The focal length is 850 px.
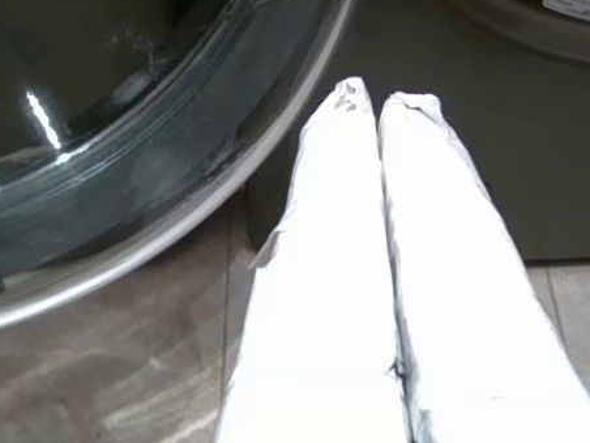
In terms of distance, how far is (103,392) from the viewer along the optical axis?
2.661 ft

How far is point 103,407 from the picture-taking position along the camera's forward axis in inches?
31.57

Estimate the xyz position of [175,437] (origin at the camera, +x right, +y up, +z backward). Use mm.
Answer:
(-110, -195, -785)

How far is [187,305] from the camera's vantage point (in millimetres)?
871

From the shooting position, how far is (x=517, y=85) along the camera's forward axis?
0.683 metres

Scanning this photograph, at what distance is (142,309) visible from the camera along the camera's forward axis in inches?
34.16

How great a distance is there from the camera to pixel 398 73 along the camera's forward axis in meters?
0.673

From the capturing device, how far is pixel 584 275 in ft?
2.944

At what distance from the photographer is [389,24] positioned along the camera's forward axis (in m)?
0.633

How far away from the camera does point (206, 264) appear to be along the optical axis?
89.9cm
